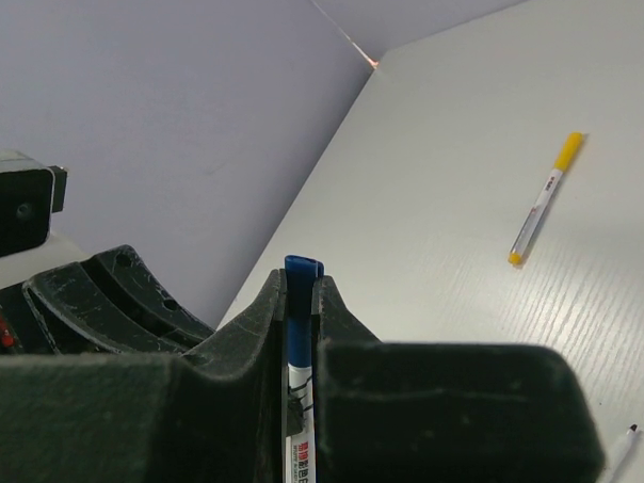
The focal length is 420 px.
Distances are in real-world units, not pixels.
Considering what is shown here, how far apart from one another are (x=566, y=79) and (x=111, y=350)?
494 millimetres

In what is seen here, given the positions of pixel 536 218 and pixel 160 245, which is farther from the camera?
pixel 160 245

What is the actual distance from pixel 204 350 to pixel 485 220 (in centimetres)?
39.4

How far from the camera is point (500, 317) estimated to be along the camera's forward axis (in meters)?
0.360

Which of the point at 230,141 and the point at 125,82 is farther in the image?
the point at 230,141

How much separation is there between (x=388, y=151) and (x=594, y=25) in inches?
11.27

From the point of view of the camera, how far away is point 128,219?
0.688 m

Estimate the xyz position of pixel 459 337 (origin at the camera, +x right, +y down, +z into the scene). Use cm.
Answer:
(12.4, 8.7, 37.9)

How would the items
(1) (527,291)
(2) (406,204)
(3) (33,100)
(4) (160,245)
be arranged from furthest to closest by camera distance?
(4) (160,245) → (3) (33,100) → (2) (406,204) → (1) (527,291)

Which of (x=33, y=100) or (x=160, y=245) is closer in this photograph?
(x=33, y=100)

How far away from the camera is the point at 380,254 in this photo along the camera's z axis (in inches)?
20.48

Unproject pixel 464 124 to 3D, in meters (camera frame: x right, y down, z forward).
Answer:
(0.182, -0.150, 0.532)

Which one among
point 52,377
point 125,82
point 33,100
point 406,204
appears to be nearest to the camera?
point 52,377

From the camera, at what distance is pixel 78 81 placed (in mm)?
625

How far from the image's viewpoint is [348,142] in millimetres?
740

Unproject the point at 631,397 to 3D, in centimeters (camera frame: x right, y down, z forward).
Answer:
(19.8, 9.9, 26.6)

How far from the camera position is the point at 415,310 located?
0.433 meters

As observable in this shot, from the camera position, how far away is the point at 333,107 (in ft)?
2.817

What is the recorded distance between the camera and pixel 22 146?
600 millimetres

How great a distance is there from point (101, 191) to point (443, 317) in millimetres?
554

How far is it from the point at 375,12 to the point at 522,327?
0.633 meters

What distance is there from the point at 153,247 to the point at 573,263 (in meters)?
0.621

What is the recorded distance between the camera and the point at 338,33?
33.11 inches
